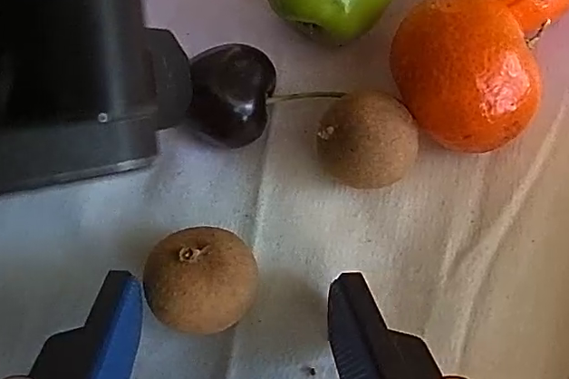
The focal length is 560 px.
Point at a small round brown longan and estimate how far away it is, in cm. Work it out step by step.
Location: (202, 280)
Endpoints: (200, 226), (200, 335)
Size in the image = 335 - 226 = 109 px
Physical size ≈ 2.5 cm
Depth = focal length * physical size / size in the image = 560 * 2.5 / 109 = 12.8 cm
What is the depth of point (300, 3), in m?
0.139
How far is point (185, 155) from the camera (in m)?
0.151
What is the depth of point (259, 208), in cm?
14.1
